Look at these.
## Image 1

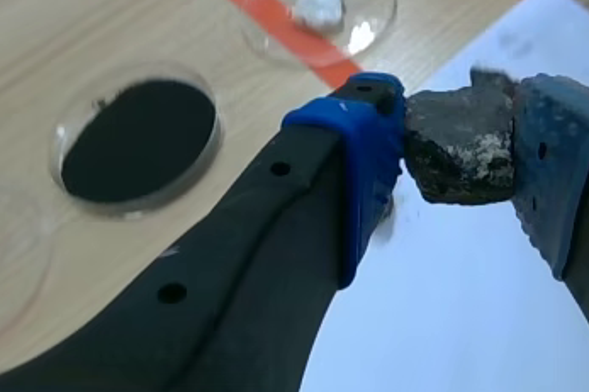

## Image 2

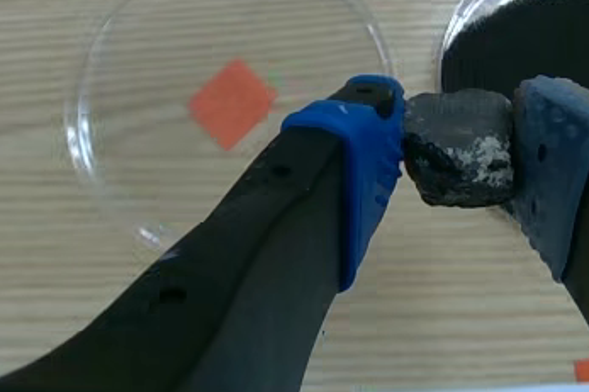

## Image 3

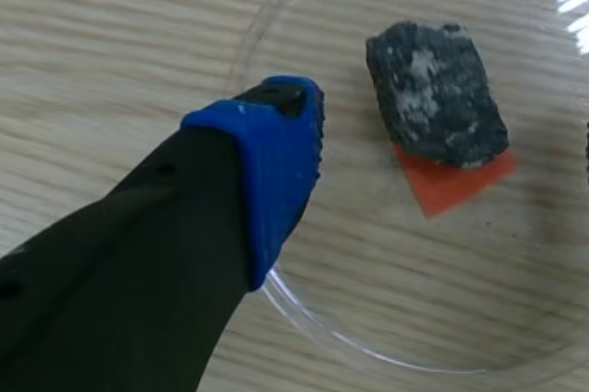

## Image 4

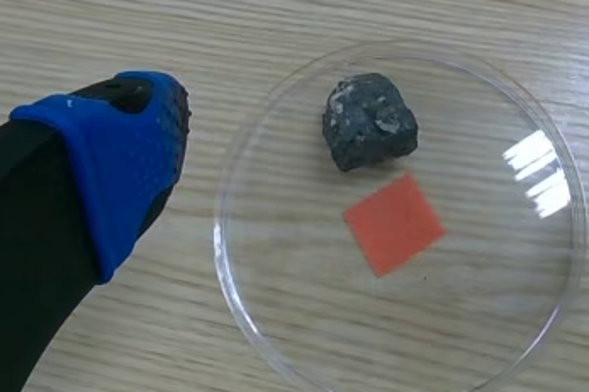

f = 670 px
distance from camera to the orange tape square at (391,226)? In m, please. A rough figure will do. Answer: 0.17 m.
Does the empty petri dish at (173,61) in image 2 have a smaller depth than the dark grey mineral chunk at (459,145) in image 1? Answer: No.
